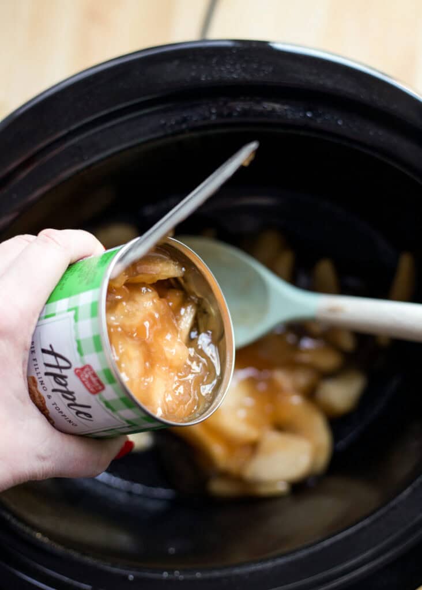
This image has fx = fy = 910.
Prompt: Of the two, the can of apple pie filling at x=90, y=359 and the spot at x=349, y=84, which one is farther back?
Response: the spot at x=349, y=84

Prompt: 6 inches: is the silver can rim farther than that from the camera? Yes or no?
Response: yes

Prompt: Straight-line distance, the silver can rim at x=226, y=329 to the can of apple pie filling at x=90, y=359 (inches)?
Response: approximately 2.4 inches

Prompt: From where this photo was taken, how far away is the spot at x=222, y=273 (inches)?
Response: approximately 20.8 inches

